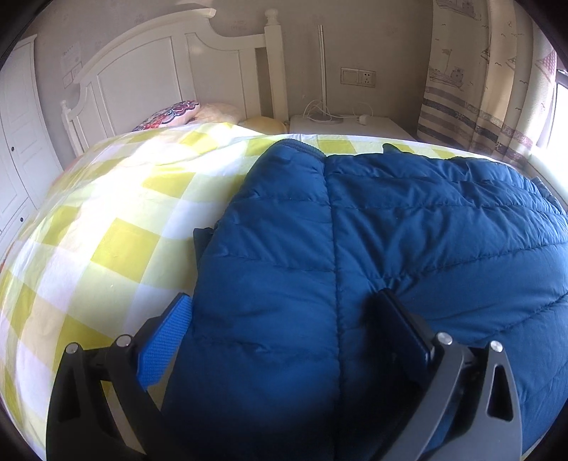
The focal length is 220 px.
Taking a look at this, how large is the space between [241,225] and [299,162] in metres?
0.080

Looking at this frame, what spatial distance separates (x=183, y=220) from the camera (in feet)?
0.684

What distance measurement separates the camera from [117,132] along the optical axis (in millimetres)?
927

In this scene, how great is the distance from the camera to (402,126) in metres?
0.946

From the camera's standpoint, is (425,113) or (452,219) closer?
(452,219)

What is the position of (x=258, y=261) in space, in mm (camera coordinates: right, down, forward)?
(-13, 15, 115)

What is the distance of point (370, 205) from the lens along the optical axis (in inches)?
5.41

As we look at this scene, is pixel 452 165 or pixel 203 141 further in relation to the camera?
pixel 203 141

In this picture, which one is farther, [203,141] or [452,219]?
[203,141]

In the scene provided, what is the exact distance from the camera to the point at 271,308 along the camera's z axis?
0.319ft

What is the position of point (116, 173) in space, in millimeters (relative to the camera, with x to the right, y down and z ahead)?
(-206, -74, 205)

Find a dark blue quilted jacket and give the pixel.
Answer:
(408, 220)

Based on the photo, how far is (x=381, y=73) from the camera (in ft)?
2.511

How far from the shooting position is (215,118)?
0.750 meters

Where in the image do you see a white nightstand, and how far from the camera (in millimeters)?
(341, 126), 800 millimeters

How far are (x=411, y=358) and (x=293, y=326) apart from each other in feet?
0.177

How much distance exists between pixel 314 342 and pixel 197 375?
0.056 metres

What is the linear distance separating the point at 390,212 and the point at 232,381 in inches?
5.17

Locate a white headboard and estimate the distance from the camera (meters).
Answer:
[160, 67], 0.713 meters

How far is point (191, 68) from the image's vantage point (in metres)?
0.745
